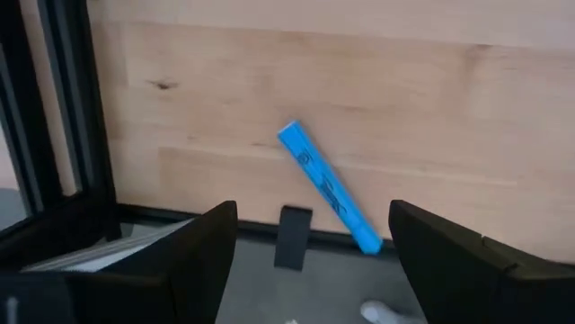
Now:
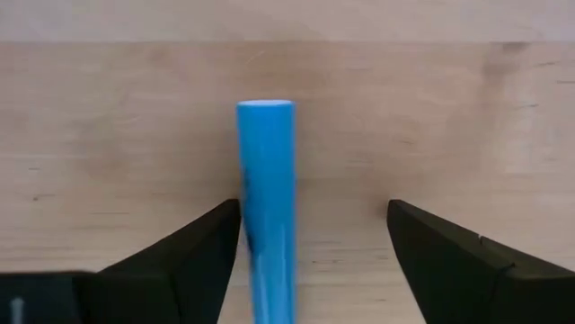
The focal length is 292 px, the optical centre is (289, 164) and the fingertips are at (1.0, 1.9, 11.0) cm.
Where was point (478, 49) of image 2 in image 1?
[462, 47]
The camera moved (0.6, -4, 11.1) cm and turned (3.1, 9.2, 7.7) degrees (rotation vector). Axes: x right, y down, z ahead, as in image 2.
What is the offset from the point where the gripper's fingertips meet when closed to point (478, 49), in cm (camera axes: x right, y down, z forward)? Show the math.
In image 1: (462, 47)
Lens distortion: small
With the camera's turn undone = (462, 47) rotated by (-3.1, -9.2, -7.7) degrees = (387, 56)
Parallax in x = 387 - 478 = -91 px
Pixels from centre = 387 - 289 = 98 px
Depth = (focal length * move right - pixels from centre * move ahead) / parallax = (292 * 0.6 - 98 * 11.1) / (-91) = (175.2 - 1087.8) / (-91) = -912.6 / (-91) = 10.0 cm
Right of the camera = (x - centre x) * depth / focal length = (478 - 289) * 10.0 / 292 = 6.5 cm
Down from the camera = (y - centre y) * depth / focal length = (49 - 164) * 10.0 / 292 = -3.9 cm
Offset = (right, down, depth) - fingertips = (6.5, -3.9, 10.0) - (1.0, 1.9, 11.0) = (5.5, -5.8, -1.0) cm
Between the fingers? no
